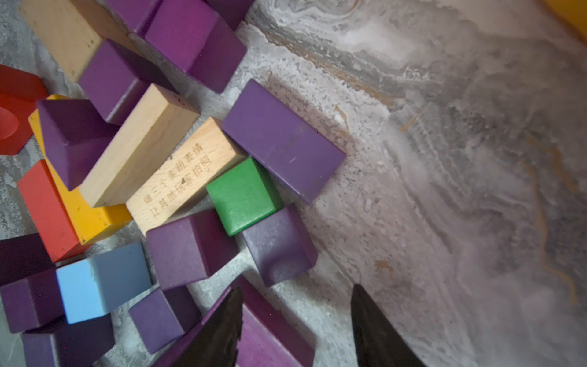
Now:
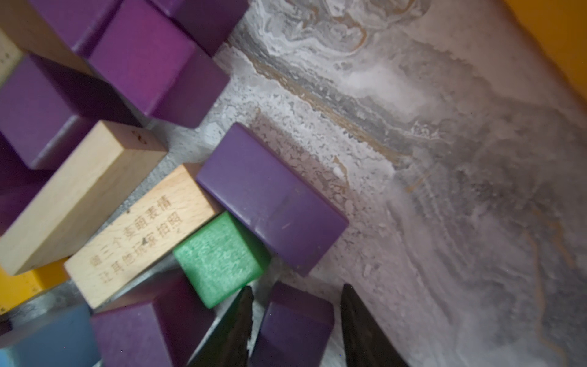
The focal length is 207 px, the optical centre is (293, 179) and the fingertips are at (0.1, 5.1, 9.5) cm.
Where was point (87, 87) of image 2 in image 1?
[143, 65]
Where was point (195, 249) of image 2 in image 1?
[221, 185]
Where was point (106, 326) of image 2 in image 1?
[157, 237]
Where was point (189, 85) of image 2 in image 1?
[215, 50]
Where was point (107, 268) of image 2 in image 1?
[156, 204]
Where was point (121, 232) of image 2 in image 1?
[166, 175]
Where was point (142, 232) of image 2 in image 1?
[182, 173]
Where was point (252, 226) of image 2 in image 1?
[265, 162]
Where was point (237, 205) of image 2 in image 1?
[252, 146]
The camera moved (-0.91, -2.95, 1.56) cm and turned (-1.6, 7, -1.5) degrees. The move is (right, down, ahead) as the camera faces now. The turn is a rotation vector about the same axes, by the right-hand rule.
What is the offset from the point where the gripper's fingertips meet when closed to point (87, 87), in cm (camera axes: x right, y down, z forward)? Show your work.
Same point in image 1: (143, 65)
Lens distortion: small
Without the rotation = (143, 65) rotated by (1.6, -7, 1.5) degrees = (101, 40)
Shift in y = 40 - 87 = -47 px
Pixels from centre = 40 - 179 = -139 px
Depth = (focal length * move down - pixels from centre * move ahead) / shift = (207 * (-2.95) - (-139) * 1.56) / (-47) = (-610.65 - (-216.84)) / (-47) = -393.81 / (-47) = 8.4 cm
Right of the camera: about -8.4 cm
Down from the camera: about -3.5 cm
From the fingertips = (right, down, depth) - fingertips = (-8.4, -3.5, 8.4) - (0.1, 5.1, 9.5) = (-8.5, -8.6, -1.1) cm
Between the fingers? no
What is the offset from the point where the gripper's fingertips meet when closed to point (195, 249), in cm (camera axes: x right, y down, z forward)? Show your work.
Same point in image 1: (221, 185)
Lens distortion: small
Without the rotation = (221, 185) rotated by (1.6, -7, 1.5) degrees = (191, 177)
Shift in y = 177 - 249 = -72 px
Pixels from centre = 177 - 179 = -2 px
Depth = (focal length * move down - pixels from centre * move ahead) / shift = (207 * (-2.95) - (-2) * 1.56) / (-72) = (-610.65 - (-3.12)) / (-72) = -607.53 / (-72) = 8.4 cm
Right of the camera: about -4.0 cm
Down from the camera: about 2.7 cm
From the fingertips = (right, down, depth) - fingertips = (-4.0, 2.7, 8.4) - (0.1, 5.1, 9.5) = (-4.1, -2.4, -1.1) cm
Between the fingers? no
